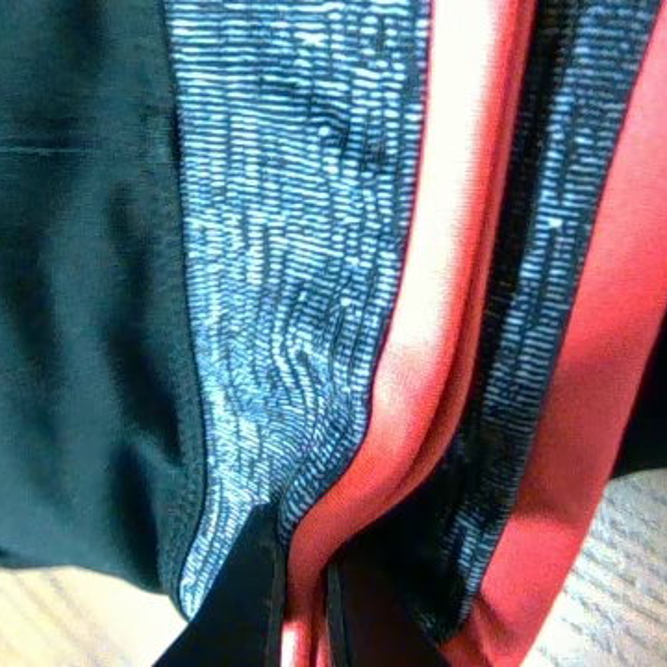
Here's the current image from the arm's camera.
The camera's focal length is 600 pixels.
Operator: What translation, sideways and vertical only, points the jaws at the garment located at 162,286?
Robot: 2.6 centimetres to the left and 3.5 centimetres up, roughly.
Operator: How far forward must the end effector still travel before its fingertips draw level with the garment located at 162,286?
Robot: Looks like 2.6 centimetres.
